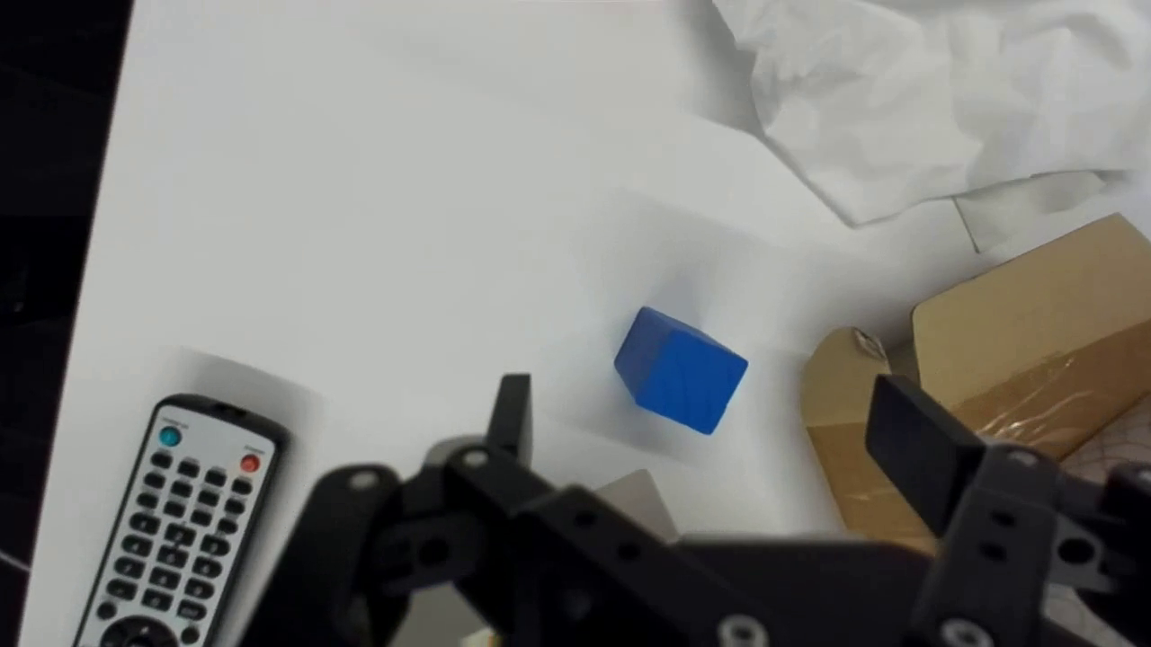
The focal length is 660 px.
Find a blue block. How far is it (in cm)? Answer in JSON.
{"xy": [691, 376], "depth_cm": 22.0}
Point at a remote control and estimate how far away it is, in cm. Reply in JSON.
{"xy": [180, 539], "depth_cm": 24.9}
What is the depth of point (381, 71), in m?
0.250
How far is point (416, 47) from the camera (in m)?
0.250
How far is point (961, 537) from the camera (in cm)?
8.9
